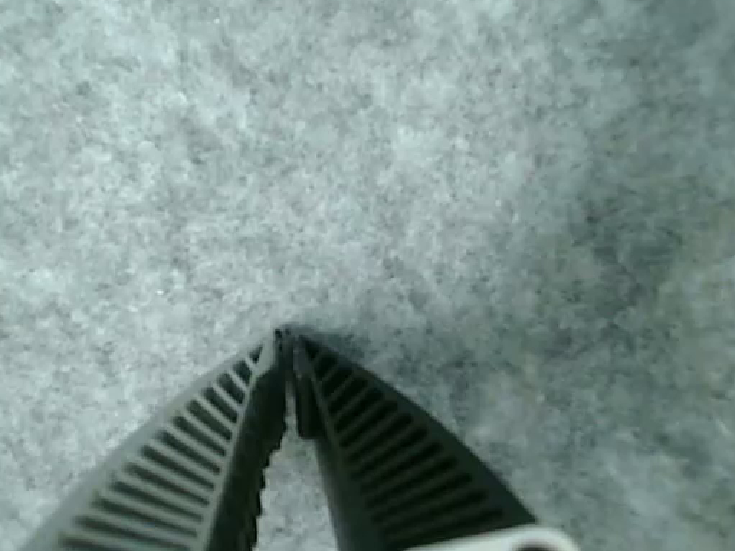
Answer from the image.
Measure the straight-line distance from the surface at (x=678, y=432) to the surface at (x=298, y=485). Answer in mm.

It's about 84 mm.

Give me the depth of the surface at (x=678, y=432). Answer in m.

Around 0.143 m.

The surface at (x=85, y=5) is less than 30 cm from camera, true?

Yes.

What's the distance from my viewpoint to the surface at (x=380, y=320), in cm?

It's 13.6 cm away.

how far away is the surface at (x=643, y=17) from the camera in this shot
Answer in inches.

Roughly 4.9 in from the viewpoint.

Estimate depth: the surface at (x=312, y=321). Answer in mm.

Maybe 135 mm.

